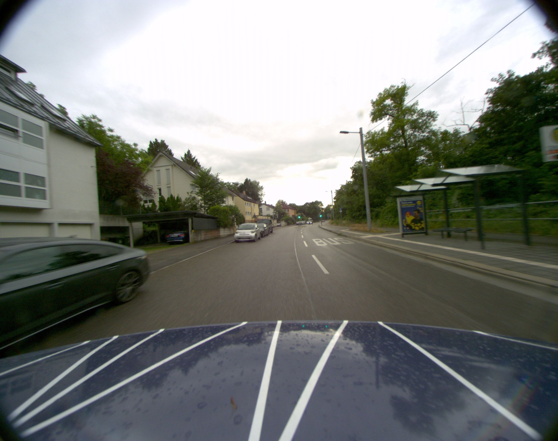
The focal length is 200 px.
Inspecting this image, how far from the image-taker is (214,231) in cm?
1941

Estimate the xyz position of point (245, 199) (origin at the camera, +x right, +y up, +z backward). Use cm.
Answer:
(-953, 656, -5458)

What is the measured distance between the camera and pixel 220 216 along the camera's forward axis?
20.7 metres

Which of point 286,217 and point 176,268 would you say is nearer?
point 176,268

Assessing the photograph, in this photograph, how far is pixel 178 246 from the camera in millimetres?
14778

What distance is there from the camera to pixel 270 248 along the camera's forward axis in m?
12.1

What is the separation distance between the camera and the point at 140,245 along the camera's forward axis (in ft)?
15.6

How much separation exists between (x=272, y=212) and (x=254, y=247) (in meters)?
67.1

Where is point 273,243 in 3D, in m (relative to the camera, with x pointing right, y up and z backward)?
(-0.47, -1.55, -14.93)

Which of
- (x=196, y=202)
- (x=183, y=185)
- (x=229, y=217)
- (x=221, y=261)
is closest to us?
(x=221, y=261)

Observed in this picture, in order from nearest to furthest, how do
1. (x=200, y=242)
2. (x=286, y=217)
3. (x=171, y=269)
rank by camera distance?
(x=171, y=269), (x=200, y=242), (x=286, y=217)

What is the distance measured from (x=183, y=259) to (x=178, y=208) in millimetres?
18793

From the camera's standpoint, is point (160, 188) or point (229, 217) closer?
point (229, 217)

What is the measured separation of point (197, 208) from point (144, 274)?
2098 centimetres

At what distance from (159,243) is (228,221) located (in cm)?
710

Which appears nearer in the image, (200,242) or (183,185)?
(200,242)

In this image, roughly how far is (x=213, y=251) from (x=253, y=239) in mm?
4003

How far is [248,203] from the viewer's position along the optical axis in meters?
56.7

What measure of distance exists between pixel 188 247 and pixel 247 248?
447 cm

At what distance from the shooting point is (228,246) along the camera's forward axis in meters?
13.8

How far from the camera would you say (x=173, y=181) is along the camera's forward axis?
99.0 feet

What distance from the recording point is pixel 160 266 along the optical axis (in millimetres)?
7978

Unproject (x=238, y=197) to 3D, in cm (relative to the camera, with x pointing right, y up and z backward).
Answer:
(-1168, 706, -5472)
